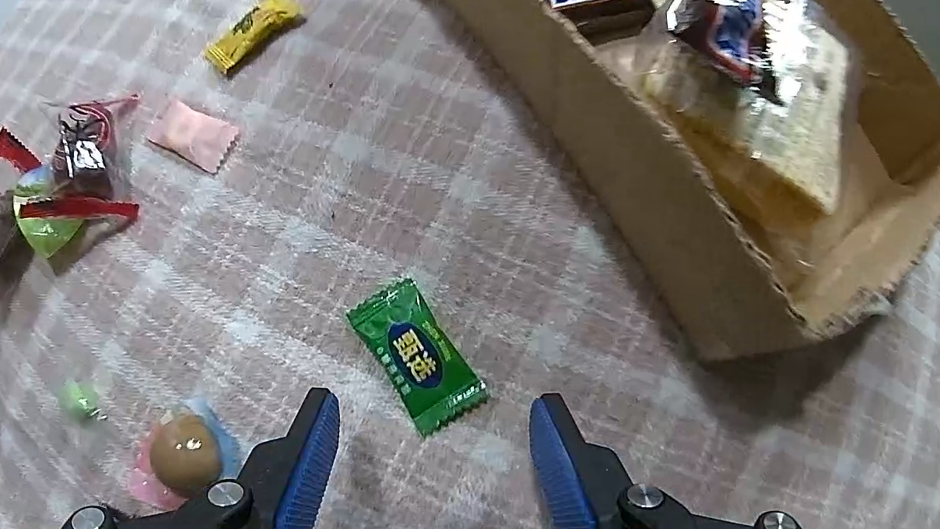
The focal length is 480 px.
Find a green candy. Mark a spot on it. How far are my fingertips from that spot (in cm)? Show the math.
Where the fingertips would meet: pixel (433, 413), depth ≈ 12.9 cm
Green candy: pixel (418, 365), depth ≈ 15.0 cm
Forward = object depth − fingertip depth = 15.0 − 12.9 = 2.1 cm
Right of the fingertips ≈ -0.5 cm
Down from the fingertips ≈ -1.0 cm
Distance = √(forward² + right² + down²) = √(2.1² + (-0.5)² + (-1.0)²) = 2.4 cm
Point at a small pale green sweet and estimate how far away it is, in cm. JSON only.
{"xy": [79, 396], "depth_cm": 14.7}
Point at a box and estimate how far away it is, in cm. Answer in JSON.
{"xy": [583, 46], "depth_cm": 10.9}
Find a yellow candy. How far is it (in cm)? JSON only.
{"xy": [254, 30], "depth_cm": 18.7}
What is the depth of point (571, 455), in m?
0.091
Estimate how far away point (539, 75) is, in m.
0.146
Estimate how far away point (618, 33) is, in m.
0.173
